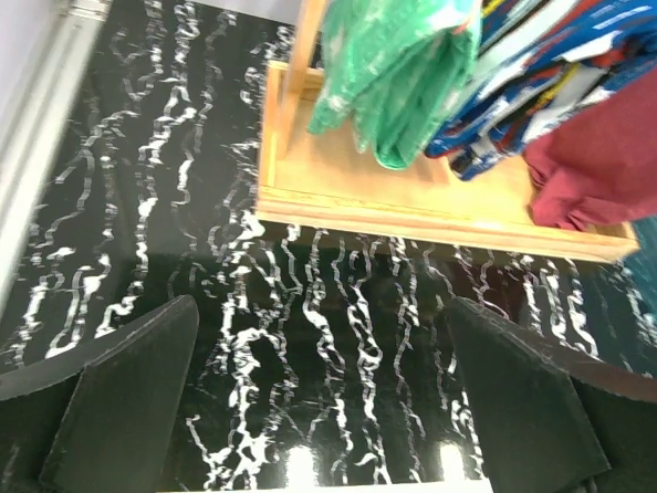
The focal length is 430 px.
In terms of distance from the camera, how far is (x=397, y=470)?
17.66 inches

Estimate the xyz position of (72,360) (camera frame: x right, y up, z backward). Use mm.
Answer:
(-51, -23, -86)

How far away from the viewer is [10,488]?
0.064 metres

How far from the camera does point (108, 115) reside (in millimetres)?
556

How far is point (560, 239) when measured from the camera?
608 mm

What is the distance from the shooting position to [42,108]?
534 mm

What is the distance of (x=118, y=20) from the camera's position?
0.639 m

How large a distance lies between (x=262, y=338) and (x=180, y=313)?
1.170 feet

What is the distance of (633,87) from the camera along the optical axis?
1.791 feet

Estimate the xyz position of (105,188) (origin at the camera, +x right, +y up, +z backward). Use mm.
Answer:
(-263, 68, -507)

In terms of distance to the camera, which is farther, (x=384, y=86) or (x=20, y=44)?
(x=20, y=44)

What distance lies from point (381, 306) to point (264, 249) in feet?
0.522

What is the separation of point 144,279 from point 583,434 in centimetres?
46.8

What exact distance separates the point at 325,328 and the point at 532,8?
376mm

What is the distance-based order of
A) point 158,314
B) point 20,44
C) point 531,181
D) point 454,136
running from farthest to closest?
point 531,181, point 20,44, point 454,136, point 158,314

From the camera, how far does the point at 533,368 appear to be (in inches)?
3.47

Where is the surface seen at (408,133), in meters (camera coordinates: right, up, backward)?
(0.085, 0.120, -0.458)

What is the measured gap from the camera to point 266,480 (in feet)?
1.351

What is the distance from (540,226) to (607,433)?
66.3 centimetres

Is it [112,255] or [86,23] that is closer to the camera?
[112,255]

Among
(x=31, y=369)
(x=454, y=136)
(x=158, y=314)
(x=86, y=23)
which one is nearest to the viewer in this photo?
(x=31, y=369)

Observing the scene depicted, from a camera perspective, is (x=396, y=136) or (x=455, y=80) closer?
(x=455, y=80)

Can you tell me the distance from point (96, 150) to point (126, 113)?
0.072 metres
